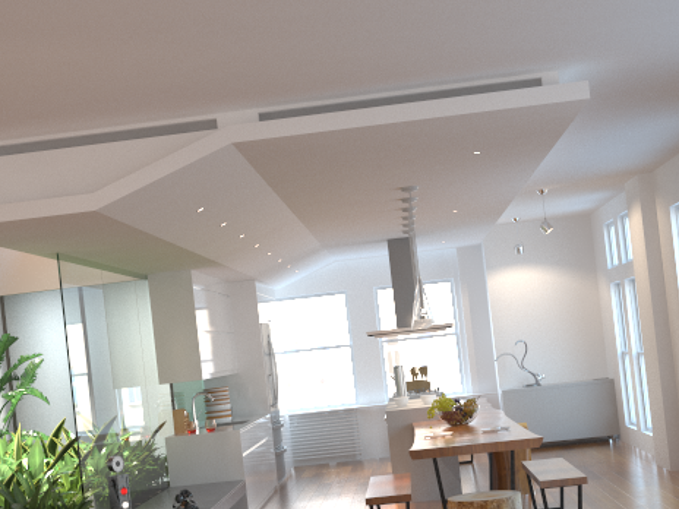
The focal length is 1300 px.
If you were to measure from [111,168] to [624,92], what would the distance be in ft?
9.71

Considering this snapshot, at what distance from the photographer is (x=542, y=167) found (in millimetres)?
10626

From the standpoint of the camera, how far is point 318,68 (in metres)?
5.96

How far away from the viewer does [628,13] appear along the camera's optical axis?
5.63m

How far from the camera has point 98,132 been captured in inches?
267

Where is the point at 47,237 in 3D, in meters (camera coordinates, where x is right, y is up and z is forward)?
(-1.73, 0.10, 7.63)

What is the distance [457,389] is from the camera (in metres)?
16.4

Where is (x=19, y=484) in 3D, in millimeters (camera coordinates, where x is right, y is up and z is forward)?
(-2160, -1555, 8614)

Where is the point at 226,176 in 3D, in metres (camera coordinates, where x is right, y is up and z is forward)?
(-0.65, 0.44, 7.42)

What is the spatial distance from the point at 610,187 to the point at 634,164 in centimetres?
176

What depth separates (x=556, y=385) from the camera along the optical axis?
50.2 feet

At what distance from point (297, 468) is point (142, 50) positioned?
11276 mm

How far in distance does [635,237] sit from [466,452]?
14.7 ft

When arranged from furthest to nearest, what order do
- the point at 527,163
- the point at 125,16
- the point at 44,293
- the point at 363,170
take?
the point at 44,293 → the point at 527,163 → the point at 363,170 → the point at 125,16

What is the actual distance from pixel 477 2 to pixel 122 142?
2.38 m

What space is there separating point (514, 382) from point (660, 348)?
4.06m

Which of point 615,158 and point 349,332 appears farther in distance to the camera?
point 349,332

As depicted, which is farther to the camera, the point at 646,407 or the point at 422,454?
the point at 646,407

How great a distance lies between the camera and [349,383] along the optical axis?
54.1 feet

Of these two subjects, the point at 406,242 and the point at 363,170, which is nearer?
the point at 363,170

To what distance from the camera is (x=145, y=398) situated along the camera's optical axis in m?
10.8

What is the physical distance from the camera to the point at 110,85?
582 centimetres

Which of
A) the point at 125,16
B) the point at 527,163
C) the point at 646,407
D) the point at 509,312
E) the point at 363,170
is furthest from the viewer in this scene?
the point at 509,312
